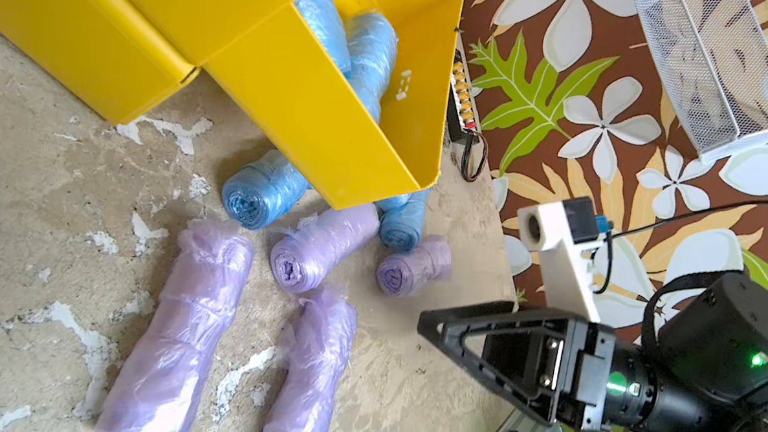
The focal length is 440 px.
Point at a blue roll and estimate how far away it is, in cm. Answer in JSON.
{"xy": [268, 184], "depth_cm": 27.0}
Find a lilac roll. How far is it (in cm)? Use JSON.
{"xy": [156, 392], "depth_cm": 19.5}
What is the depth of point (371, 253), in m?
0.400
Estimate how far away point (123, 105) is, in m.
0.212
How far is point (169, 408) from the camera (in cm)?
19.8
